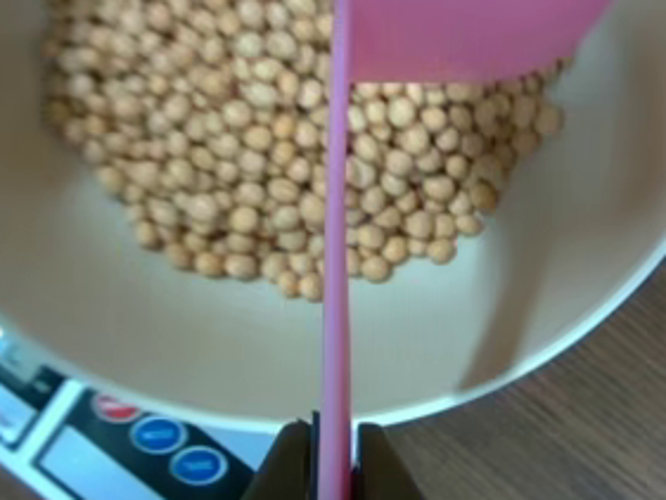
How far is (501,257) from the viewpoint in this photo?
0.175 meters

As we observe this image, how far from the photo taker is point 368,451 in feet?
0.277

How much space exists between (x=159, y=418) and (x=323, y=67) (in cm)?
11.0

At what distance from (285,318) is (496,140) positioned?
2.65 inches

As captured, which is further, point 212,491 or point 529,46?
point 212,491

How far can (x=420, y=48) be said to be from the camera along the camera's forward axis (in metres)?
0.115

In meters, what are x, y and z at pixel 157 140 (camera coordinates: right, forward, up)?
(-0.042, 0.183, 0.026)

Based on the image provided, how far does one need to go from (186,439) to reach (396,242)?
0.085 m

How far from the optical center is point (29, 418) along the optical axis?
0.226 meters

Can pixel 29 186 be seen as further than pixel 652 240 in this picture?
Yes

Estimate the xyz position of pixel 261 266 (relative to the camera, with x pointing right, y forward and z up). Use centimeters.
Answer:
(-1.7, 19.1, -0.4)

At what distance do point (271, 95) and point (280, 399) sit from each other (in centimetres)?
7.0

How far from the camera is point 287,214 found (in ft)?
0.599

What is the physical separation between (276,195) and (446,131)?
0.044 metres

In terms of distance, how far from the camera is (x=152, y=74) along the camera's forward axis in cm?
17.9

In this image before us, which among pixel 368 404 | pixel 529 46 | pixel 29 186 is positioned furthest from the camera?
pixel 29 186

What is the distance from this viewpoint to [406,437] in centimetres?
24.0

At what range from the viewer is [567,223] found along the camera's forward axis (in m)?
0.162

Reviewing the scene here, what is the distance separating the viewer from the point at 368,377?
0.150 meters

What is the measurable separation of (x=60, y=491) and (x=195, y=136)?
0.383 ft

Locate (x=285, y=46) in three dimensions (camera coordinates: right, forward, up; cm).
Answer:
(-1.1, 17.3, 4.7)

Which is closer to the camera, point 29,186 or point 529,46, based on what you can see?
point 529,46

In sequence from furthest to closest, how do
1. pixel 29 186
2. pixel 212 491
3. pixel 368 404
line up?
1. pixel 212 491
2. pixel 29 186
3. pixel 368 404
